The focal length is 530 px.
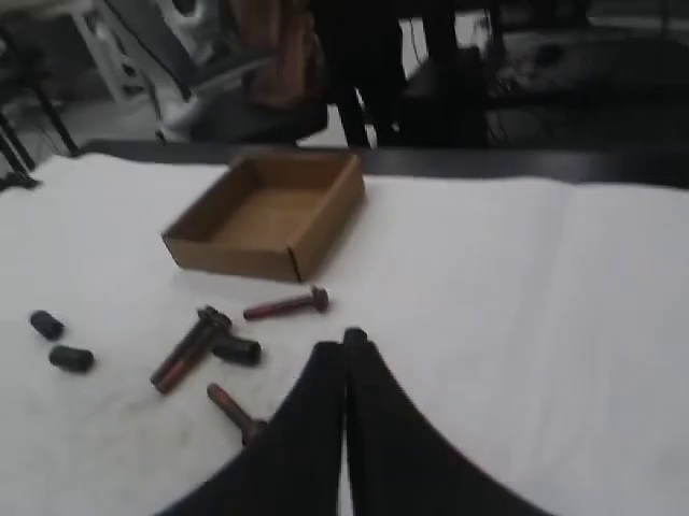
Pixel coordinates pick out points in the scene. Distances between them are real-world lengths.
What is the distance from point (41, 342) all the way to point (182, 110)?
44.71 inches

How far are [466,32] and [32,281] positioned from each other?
7.386 feet

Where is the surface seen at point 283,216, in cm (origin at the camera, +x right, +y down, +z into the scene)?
(-6.6, -1.9, 56.9)

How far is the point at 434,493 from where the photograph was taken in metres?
0.065

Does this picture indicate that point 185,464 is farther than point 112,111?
No

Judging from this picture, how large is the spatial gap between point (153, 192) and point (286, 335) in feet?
1.202

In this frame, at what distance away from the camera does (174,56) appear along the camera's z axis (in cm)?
164.5

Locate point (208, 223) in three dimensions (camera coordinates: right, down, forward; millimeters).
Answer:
(-145, -12, 563)

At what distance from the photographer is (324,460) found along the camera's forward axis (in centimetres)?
7.3

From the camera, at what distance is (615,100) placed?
1.971 m

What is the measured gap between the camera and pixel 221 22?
161.5 cm

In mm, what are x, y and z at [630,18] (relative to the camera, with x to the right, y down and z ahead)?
(1358, -1029, 2545)

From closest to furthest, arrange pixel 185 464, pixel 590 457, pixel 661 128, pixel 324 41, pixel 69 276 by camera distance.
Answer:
pixel 590 457, pixel 185 464, pixel 69 276, pixel 324 41, pixel 661 128

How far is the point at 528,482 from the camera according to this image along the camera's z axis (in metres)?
0.290

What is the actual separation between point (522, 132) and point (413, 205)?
1665 mm

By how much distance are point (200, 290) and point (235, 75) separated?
101.8 centimetres

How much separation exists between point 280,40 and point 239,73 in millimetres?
183

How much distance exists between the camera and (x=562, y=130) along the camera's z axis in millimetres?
1973

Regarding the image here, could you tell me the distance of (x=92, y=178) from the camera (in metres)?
0.784

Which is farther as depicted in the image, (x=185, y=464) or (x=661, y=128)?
(x=661, y=128)

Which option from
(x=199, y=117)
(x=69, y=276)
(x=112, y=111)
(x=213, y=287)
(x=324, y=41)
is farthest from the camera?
(x=112, y=111)

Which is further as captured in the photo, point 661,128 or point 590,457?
point 661,128

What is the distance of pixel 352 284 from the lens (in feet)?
1.496
